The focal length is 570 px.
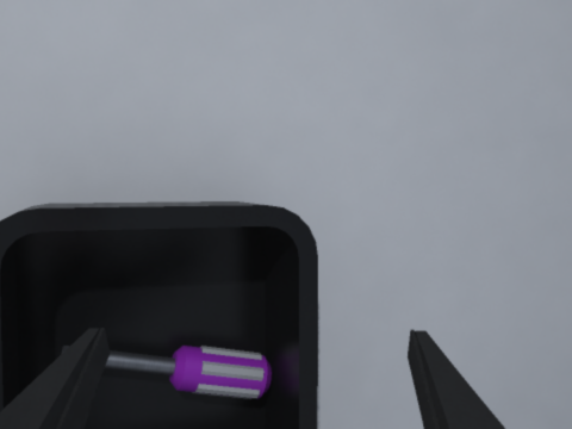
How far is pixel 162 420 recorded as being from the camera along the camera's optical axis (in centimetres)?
24.5

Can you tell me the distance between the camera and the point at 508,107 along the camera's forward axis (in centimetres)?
29.9

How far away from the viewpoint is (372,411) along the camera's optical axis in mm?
282

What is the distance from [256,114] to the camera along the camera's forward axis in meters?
0.26

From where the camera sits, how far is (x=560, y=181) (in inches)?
12.31

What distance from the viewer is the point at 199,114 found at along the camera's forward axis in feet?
0.81

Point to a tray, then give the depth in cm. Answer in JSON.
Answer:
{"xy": [151, 306], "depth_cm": 24.1}

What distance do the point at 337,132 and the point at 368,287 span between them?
7.6cm

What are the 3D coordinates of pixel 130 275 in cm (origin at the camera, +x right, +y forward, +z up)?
(-6.5, 23.8, -2.6)

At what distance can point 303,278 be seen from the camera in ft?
0.71

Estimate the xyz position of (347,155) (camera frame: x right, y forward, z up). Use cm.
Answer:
(2.9, 27.1, 2.8)

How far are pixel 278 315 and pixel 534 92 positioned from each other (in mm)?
182

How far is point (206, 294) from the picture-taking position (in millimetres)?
249

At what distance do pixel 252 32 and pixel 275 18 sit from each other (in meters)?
0.01

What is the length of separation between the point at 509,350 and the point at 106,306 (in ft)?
0.68

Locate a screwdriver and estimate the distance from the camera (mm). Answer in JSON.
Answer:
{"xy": [203, 370], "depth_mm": 230}
